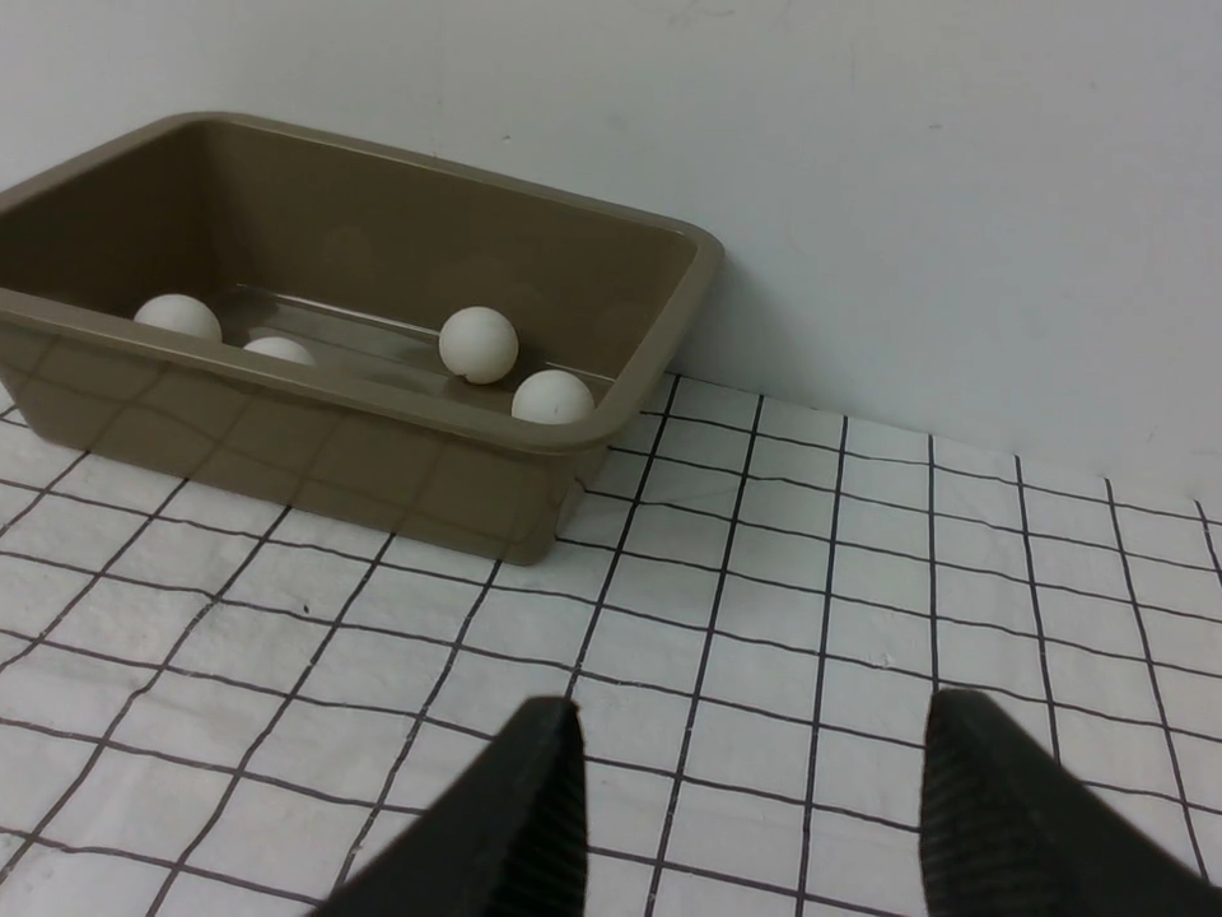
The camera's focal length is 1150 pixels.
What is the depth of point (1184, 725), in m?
0.486
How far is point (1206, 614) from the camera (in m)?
0.551
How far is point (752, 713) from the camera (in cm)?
45.5
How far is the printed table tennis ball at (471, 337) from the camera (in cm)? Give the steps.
Physical size ≈ 4.0 cm
Endpoints: (450, 317), (506, 372)
Size in the image = √((506 - 450)² + (372 - 317)²) = 78 px
Depth = focal length · physical size / size in the image = 1150 · 4.0 / 78 = 59.0 cm
